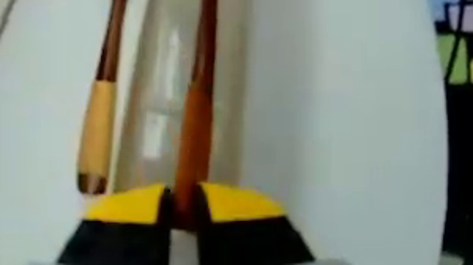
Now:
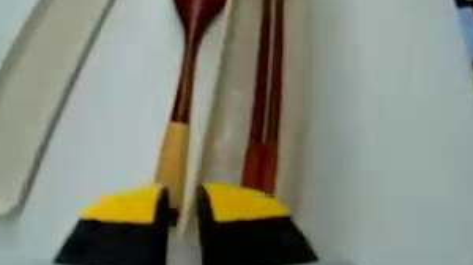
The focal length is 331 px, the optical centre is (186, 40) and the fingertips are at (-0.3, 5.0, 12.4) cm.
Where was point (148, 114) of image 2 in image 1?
[74, 73]
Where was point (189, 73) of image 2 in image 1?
[118, 26]
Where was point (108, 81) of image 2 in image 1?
[33, 37]
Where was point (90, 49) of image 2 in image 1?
[15, 3]
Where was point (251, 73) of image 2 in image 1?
[192, 31]
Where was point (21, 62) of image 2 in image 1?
out of view
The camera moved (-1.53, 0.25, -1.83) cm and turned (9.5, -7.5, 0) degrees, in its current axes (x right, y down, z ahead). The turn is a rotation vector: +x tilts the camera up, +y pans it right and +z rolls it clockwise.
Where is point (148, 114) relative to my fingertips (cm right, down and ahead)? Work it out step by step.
In image 1: (74, 73)
Lens distortion: too large to triangulate
Depth by eye ≈ 18.4 cm
Right of the camera = (x − centre x) × depth / focal length = (148 − 186) × 18.4 / 331 = -2.1 cm
Down from the camera = (y − centre y) × depth / focal length = (114 − 40) × 18.4 / 331 = 4.1 cm
Offset = (right, down, depth) − fingertips = (-2.1, 4.1, 18.4) − (-0.3, 5.0, 12.4) = (-1.8, -0.9, 6.0) cm
Is that point where the fingertips would close? no
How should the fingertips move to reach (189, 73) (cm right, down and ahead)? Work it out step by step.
In image 1: (118, 26)
Lens distortion: small
With the camera's turn undone = (118, 26) rotated by (-9.5, 7.5, 0) degrees = (162, 81)
Shift in x = 162 − 189 = -27 px
Pixels from centre = 162 − 186 = -24 px
Depth = (focal length × move right − pixels from centre × move ahead) / shift = (331 × (-1.53) − (-24) × (-1.83)) / (-27) = (-506.43 − 43.92) / (-27) = -550.35 / (-27) = 20.4 cm
Right of the camera = (x − centre x) × depth / focal length = (189 − 186) × 20.4 / 331 = 0.2 cm
Down from the camera = (y − centre y) × depth / focal length = (73 − 40) × 20.4 / 331 = 2.0 cm
Offset = (right, down, depth) − fingertips = (0.2, 2.0, 20.4) − (-0.3, 5.0, 12.4) = (0.5, -3.0, 8.0) cm
Is that point where the fingertips would close? no
